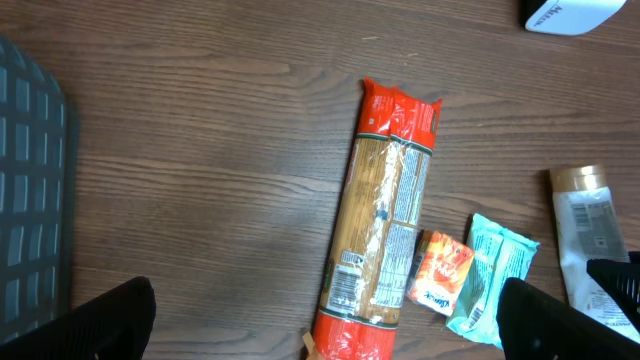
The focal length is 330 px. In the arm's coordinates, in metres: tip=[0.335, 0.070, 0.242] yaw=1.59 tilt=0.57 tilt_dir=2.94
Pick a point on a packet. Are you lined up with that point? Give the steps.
Packet: at (505, 250)
Going straight down, the gripper lands at: (288, 236)
Error right in the image ≈ 0.233 m
Error up in the image ≈ -0.014 m
Image right, in the arm's axes = (cos(yaw), sin(yaw)) = (cos(1.59), sin(1.59)) = (-0.019, 1.000)
Image up, in the arm's axes = (-sin(yaw), cos(yaw)) = (-1.000, -0.019)
Move = error right × image right + error up × image up = 0.233 × (-0.019, 1.000) + (-0.014) × (-1.000, -0.019) = (0.010, 0.233) m
New position = tip + move = (0.335, 0.070) + (0.010, 0.233) = (0.345, 0.303) m
Length of the move = √(0.010² + 0.233²) = 0.233 m
Lined up (within 0.02 m)? 0.233 ≥ 0.02, so no
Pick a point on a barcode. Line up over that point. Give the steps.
Barcode: at (343, 296)
Going straight down, the gripper lands at: (288, 236)
Error right in the image ≈ 0.053 m
Error up in the image ≈ -0.056 m
Image right, in the arm's axes = (cos(yaw), sin(yaw)) = (cos(1.59), sin(1.59)) = (-0.019, 1.000)
Image up, in the arm's axes = (-sin(yaw), cos(yaw)) = (-1.000, -0.019)
Move = error right × image right + error up × image up = 0.053 × (-0.019, 1.000) + (-0.056) × (-1.000, -0.019) = (0.055, 0.054) m
New position = tip + move = (0.335, 0.070) + (0.055, 0.054) = (0.390, 0.124) m
Length of the move = √(0.055² + 0.054²) = 0.077 m
Lined up before moving (within 0.02 m)? 0.077 ≥ 0.02, so no
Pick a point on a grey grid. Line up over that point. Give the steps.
Grey grid: at (32, 98)
Going straight down, the gripper lands at: (288, 236)
Error right in the image ≈ -0.204 m
Error up in the image ≈ 0.112 m
Image right, in the arm's axes = (cos(yaw), sin(yaw)) = (cos(1.59), sin(1.59)) = (-0.019, 1.000)
Image up, in the arm's axes = (-sin(yaw), cos(yaw)) = (-1.000, -0.019)
Move = error right × image right + error up × image up = -0.204 × (-0.019, 1.000) + 0.112 × (-1.000, -0.019) = (-0.108, -0.206) m
New position = tip + move = (0.335, 0.070) + (-0.108, -0.206) = (0.227, -0.136) m
Length of the move = √((-0.108)² + (-0.206)²) = 0.233 m
Lined up before moving (within 0.02 m)? 0.233 ≥ 0.02, so no
